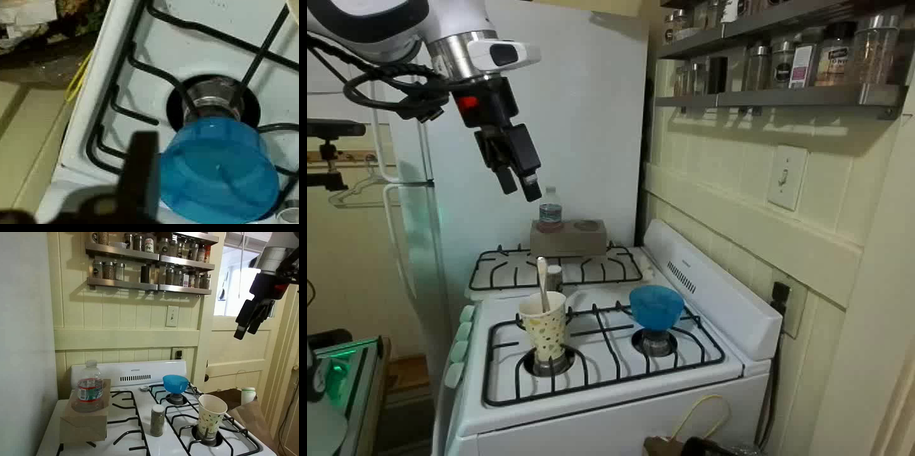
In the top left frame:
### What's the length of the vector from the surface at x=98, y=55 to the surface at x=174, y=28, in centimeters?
7.9 cm

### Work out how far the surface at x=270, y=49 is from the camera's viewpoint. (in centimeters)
53.7 cm

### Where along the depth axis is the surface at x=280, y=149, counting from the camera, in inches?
24.1 in

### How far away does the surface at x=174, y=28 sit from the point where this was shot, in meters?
0.541 m

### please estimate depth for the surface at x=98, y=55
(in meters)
0.552 m

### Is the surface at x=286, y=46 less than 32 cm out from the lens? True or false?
False

